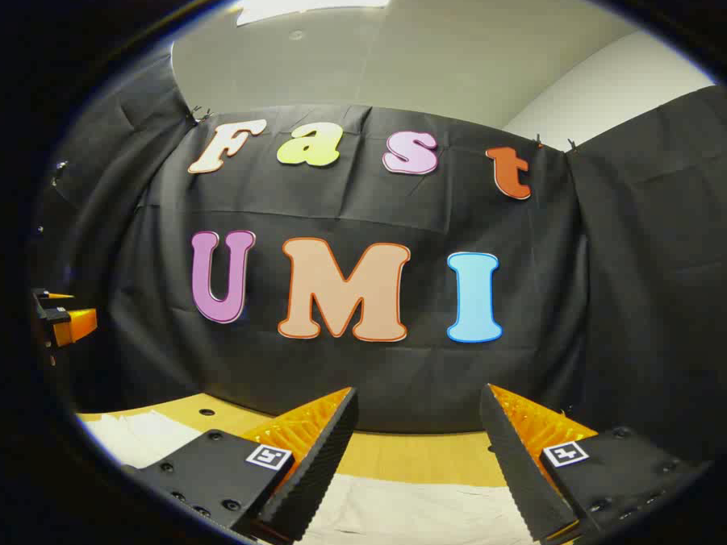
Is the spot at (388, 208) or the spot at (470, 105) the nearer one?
the spot at (388, 208)
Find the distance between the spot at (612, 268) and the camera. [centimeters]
59.9 centimeters
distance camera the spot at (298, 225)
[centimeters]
74.2 centimeters
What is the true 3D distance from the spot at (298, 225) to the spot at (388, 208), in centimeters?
27.5 centimeters
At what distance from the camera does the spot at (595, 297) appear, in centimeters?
65.1 centimeters
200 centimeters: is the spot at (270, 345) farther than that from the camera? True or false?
false
